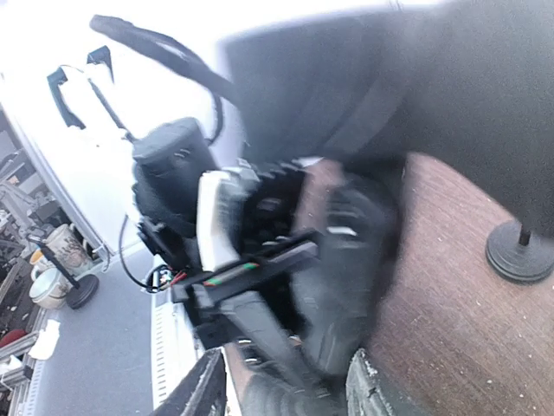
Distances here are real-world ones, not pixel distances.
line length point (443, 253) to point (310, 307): 31.8 centimetres
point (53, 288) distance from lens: 56.8 centimetres
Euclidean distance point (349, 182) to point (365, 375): 5.5 centimetres
